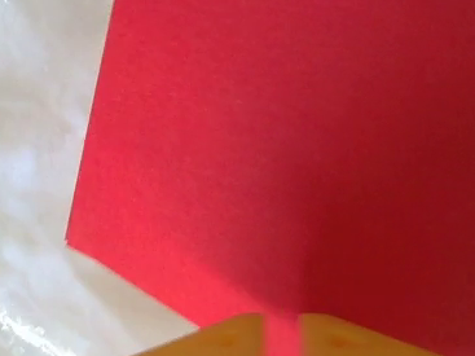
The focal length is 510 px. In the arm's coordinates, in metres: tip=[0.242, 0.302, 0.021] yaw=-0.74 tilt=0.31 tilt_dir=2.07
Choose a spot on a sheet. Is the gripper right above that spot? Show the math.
Sheet: at (385, 88)
Where the gripper would land: (299, 301)
Offset right in the picture ≈ 0.014 m
Offset up in the picture ≈ 0.045 m
Picture right, in the arm's axes = (cos(yaw), sin(yaw)) = (cos(-0.74), sin(-0.74)) = (0.738, -0.674)
Picture up, in the arm's axes = (-sin(yaw), cos(yaw)) = (0.674, 0.738)
Move = offset right × picture right + offset up × picture up = 0.014 × (0.738, -0.674) + 0.045 × (0.674, 0.738) = (0.041, 0.024) m
New position = tip + move = (0.242, 0.302) + (0.041, 0.024) = (0.283, 0.326) m
Length of the move = √(0.041² + 0.024²) = 0.048 m
Lined up (within 0.02 m)? 0.048 ≥ 0.02, so no
